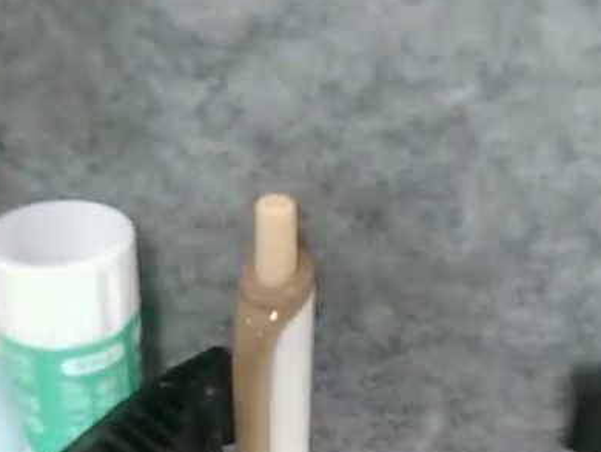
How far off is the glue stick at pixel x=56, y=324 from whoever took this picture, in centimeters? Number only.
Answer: 9
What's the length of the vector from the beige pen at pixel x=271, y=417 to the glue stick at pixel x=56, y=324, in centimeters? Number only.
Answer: 3
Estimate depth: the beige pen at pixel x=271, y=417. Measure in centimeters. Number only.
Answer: 10
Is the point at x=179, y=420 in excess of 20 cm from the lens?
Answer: no
